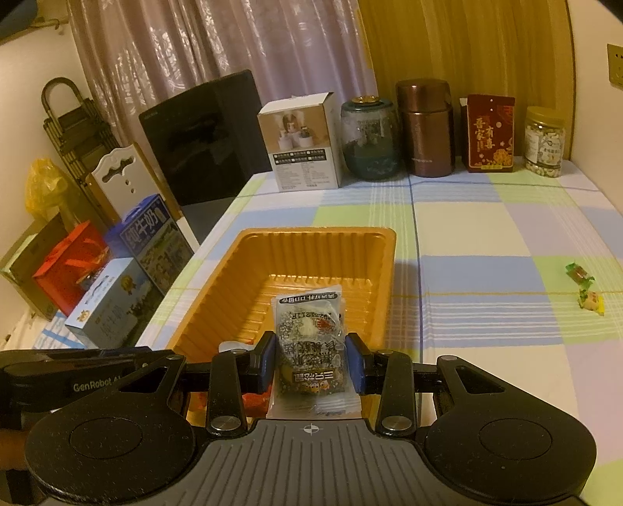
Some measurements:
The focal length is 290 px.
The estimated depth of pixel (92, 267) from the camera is 840 mm.
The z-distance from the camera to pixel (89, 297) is 647 mm.
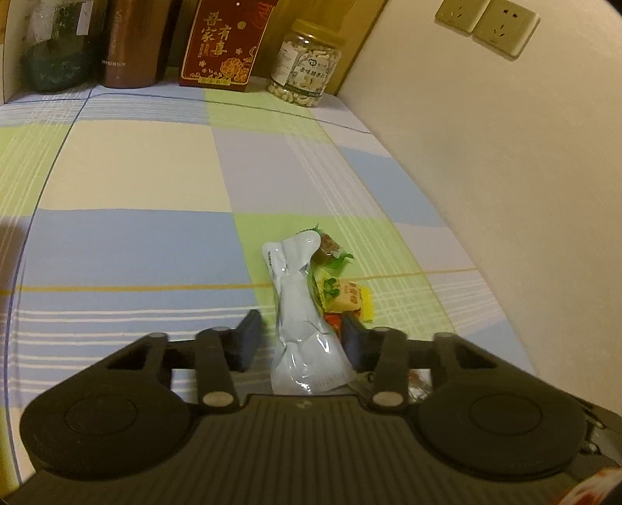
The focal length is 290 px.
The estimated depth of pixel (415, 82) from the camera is 396 mm.
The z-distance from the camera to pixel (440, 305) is 257 mm.
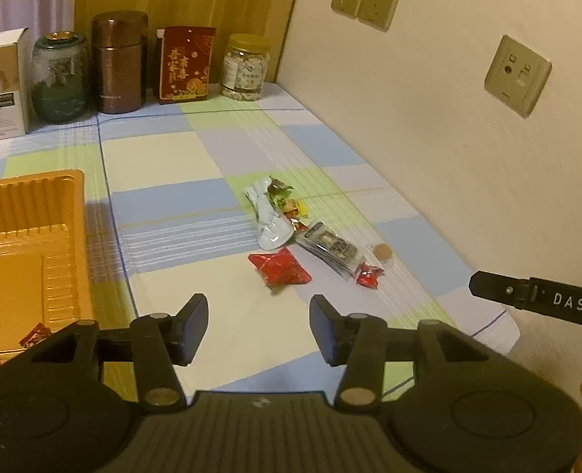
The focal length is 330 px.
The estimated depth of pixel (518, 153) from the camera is 384 mm.
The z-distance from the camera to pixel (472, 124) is 436 mm.
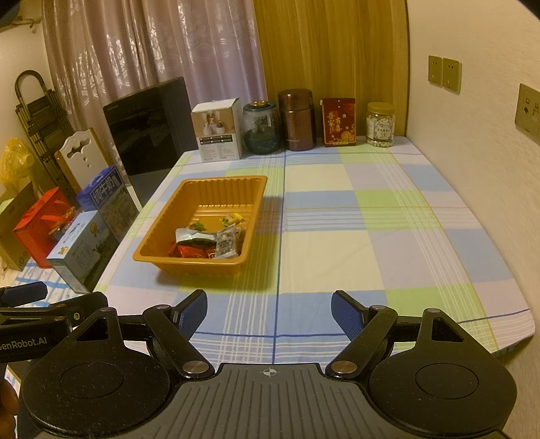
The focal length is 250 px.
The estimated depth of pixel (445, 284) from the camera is 349 mm.
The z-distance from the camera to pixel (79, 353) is 51 mm.
